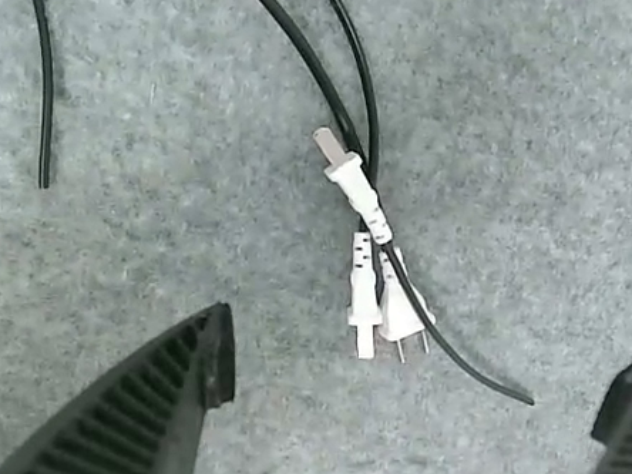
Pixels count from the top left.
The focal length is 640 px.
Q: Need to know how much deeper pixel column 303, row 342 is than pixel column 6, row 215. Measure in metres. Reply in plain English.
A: Taking pixel column 6, row 215 as the reference, pixel column 303, row 342 is farther away by 0.047 m.
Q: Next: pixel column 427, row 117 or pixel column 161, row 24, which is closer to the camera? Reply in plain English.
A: Weighing pixel column 427, row 117 against pixel column 161, row 24 for camera distance, the nearer is pixel column 161, row 24.
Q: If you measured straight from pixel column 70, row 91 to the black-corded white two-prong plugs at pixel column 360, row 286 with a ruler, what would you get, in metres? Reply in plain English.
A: The real-world distance between pixel column 70, row 91 and the black-corded white two-prong plugs at pixel column 360, row 286 is approximately 0.138 m.
